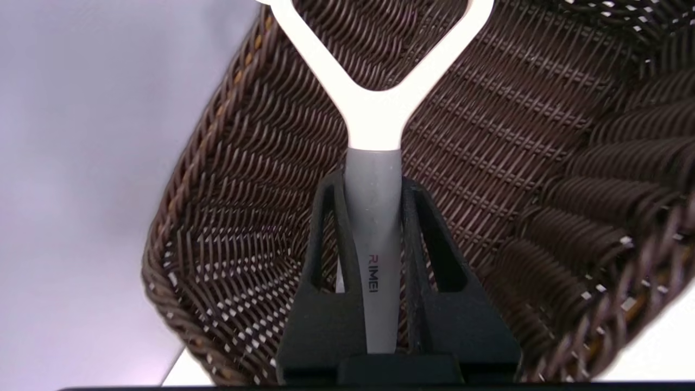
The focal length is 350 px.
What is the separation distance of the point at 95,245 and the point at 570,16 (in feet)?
0.995

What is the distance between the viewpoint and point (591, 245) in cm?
14.6

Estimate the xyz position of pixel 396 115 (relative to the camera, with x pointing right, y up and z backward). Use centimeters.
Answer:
(1.5, 2.6, -10.9)

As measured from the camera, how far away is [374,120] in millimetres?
109

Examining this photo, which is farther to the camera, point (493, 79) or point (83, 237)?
point (493, 79)

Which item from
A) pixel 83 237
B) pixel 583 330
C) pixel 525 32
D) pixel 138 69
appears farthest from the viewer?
pixel 525 32

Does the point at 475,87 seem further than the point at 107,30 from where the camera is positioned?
Yes

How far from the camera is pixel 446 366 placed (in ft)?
0.211

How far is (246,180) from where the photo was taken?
220 millimetres

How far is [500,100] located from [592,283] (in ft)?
0.418

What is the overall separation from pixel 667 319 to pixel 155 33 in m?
0.290

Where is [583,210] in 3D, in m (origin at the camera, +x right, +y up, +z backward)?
(0.112, -0.006, -0.164)

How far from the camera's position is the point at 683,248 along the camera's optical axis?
11.5cm

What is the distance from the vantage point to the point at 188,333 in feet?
0.609

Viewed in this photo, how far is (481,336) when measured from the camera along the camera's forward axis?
0.073 m

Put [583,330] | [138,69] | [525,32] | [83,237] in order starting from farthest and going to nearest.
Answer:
[525,32] → [83,237] → [138,69] → [583,330]

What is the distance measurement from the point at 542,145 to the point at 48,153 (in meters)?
0.255

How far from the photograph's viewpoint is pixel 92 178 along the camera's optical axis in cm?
17.0

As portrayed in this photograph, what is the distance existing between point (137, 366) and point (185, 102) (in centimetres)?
25.2

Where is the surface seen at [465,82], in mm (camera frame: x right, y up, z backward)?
(79, 77, -232)

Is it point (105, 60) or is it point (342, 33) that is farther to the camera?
point (342, 33)

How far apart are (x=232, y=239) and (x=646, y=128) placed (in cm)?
23.3

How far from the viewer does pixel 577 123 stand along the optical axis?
0.665ft
